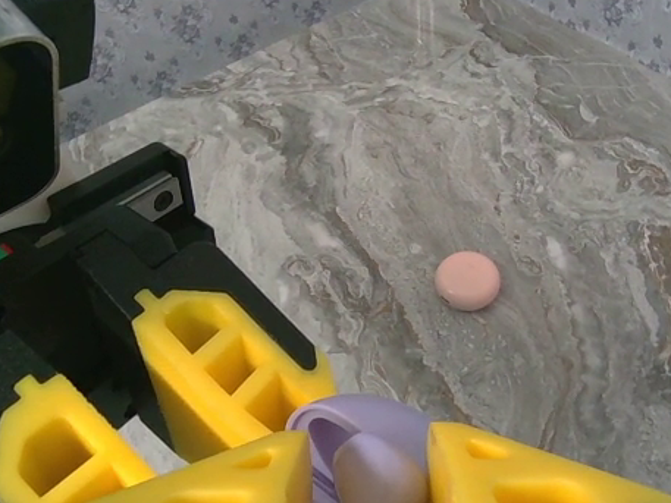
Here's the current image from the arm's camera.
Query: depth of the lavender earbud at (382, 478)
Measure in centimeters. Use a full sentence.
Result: From the lens, the lavender earbud at (382, 478) is about 8.2 cm away.
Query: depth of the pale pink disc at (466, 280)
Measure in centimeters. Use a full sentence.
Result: In this image, the depth of the pale pink disc at (466, 280) is roughly 43.7 cm.
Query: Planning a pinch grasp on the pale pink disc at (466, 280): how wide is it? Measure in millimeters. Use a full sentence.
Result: The estimated width of the pale pink disc at (466, 280) is 50 mm.
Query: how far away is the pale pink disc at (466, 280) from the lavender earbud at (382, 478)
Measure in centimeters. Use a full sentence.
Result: A string stretched from the lavender earbud at (382, 478) to the pale pink disc at (466, 280) would measure 36.3 cm.
